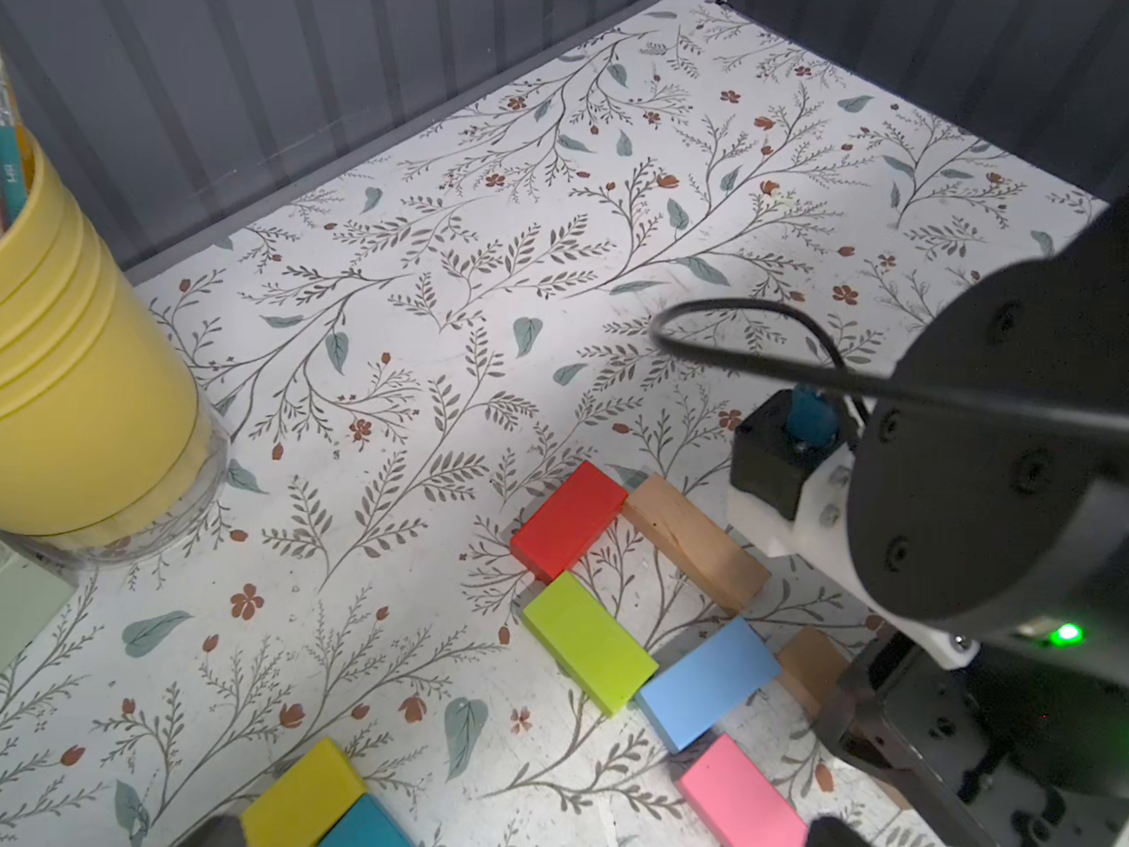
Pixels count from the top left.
With y measured upward from the image's bottom edge, which of the light blue block at 709,682 or the red block at 571,519 comes first when sorting by y descending? Answer in JSON.
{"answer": "the red block"}
An arrow drawn on the photo from the yellow block at 310,798 to the light blue block at 709,682 points which way horizontally, right or left? Answer in JSON.
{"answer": "right"}
Ranking the objects by how close they appear to the image's bottom edge, closest first, does the pink block at 727,790 rank above the red block at 571,519? Answer in JSON.
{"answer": "yes"}
Because of the yellow block at 310,798, which side of the frame is the risky lane, right or left? Answer in JSON.
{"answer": "left"}
